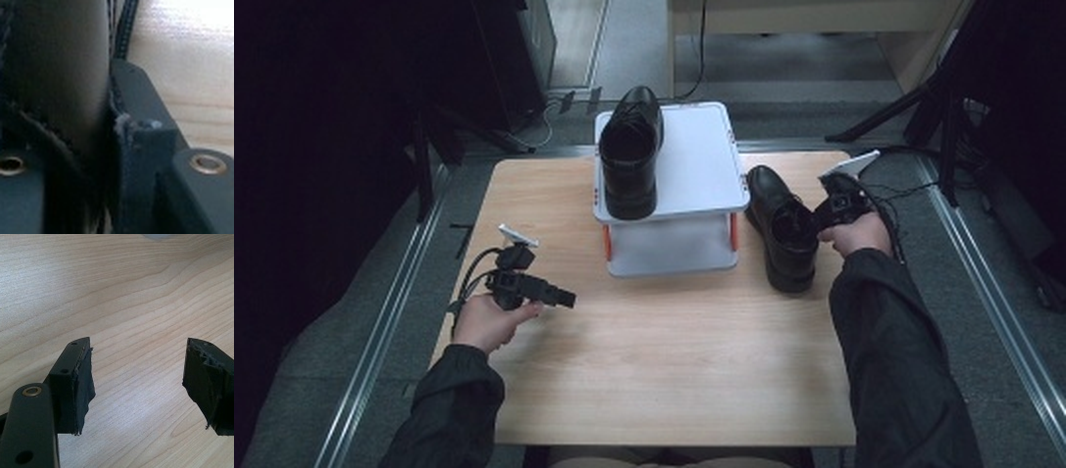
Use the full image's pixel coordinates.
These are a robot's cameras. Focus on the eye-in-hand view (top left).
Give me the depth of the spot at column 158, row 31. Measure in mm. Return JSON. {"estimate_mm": 142}
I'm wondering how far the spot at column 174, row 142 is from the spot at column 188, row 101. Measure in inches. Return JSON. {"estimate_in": 2.6}
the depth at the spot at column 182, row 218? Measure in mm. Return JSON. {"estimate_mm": 72}
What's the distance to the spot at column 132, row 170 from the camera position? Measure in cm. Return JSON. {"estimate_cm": 8.1}
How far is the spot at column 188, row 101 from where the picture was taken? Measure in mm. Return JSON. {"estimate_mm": 144}
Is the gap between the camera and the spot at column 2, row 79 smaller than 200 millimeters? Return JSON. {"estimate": true}
